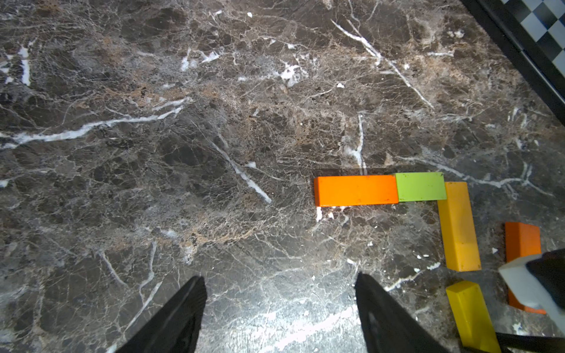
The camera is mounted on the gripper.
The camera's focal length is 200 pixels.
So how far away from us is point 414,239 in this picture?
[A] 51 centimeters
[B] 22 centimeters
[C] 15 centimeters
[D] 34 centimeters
[B] 22 centimeters
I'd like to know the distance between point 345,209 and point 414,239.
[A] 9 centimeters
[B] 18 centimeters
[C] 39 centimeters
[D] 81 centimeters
[A] 9 centimeters
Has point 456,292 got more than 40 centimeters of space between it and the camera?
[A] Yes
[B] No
[B] No
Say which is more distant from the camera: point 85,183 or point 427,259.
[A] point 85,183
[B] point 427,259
[B] point 427,259
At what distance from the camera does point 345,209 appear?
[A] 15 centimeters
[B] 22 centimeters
[B] 22 centimeters
